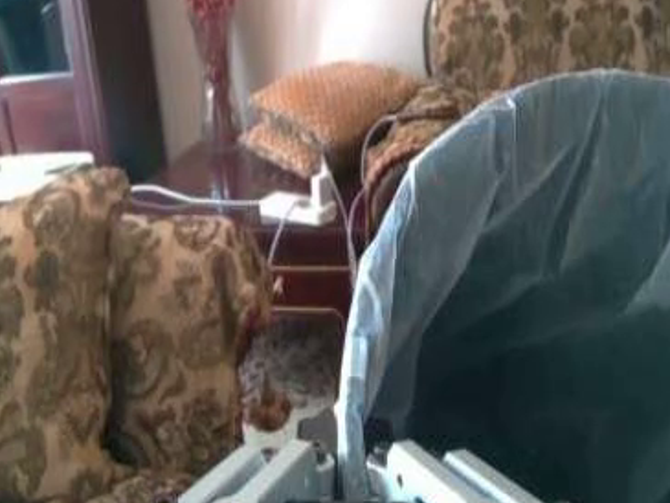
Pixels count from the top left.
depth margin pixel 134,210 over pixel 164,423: 0.8m
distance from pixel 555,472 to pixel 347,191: 1.5m
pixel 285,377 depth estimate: 2.0m
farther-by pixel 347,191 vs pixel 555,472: 1.5m
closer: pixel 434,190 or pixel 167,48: pixel 434,190
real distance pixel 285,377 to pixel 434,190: 1.8m
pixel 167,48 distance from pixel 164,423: 1.8m
